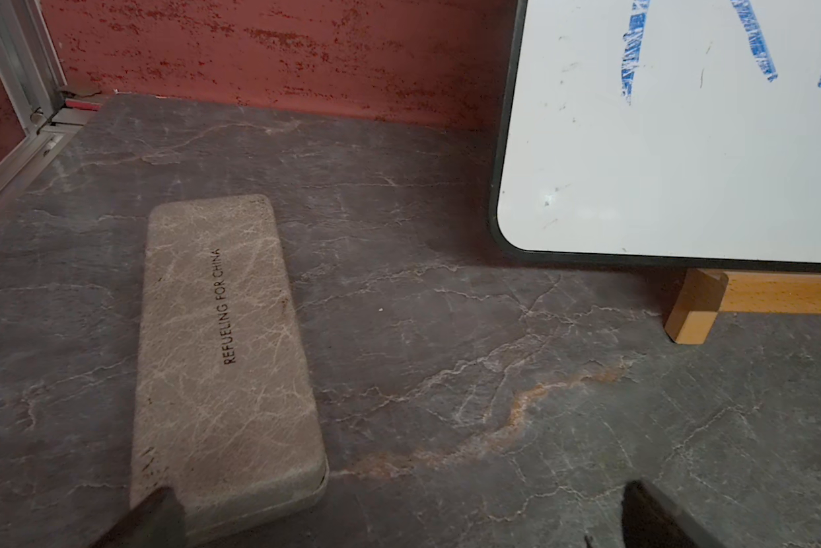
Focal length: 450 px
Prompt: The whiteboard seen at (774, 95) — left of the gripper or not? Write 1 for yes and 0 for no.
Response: 0

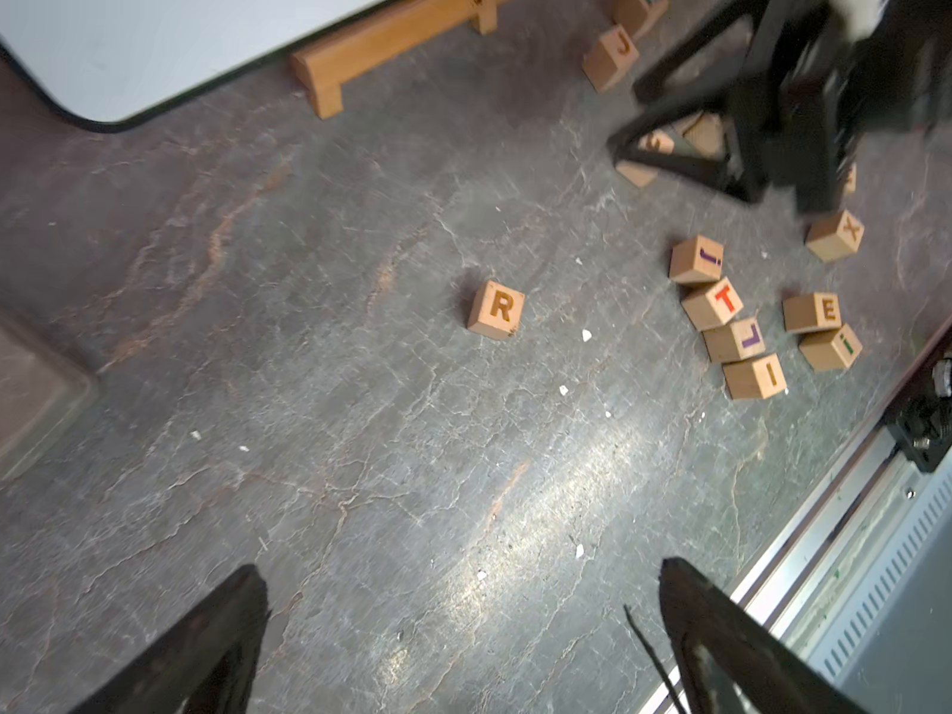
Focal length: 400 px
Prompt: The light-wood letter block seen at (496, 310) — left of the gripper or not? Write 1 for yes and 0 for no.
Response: 0

